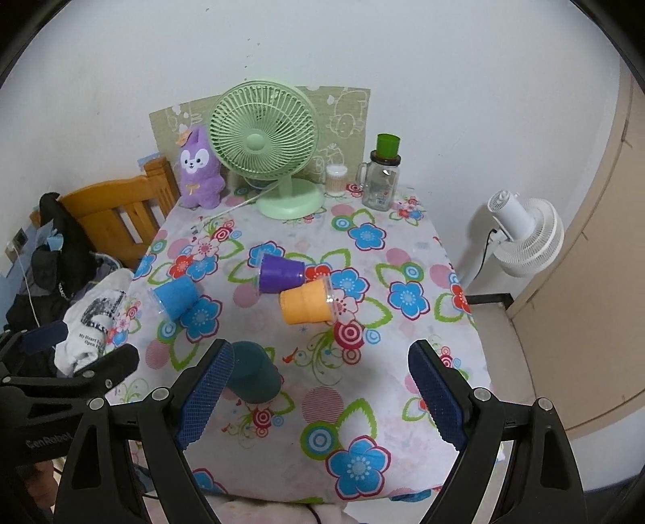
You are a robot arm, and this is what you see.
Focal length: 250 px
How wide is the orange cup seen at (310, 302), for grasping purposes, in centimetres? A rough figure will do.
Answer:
around 8 cm
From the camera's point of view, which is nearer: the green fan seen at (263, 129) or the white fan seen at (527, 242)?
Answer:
the green fan
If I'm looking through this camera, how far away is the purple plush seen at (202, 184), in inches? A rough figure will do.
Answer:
around 22 in
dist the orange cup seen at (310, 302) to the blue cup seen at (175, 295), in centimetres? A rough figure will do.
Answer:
around 23 cm
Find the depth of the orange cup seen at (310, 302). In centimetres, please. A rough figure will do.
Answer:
around 36 cm
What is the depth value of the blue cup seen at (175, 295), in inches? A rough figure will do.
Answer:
around 14 in
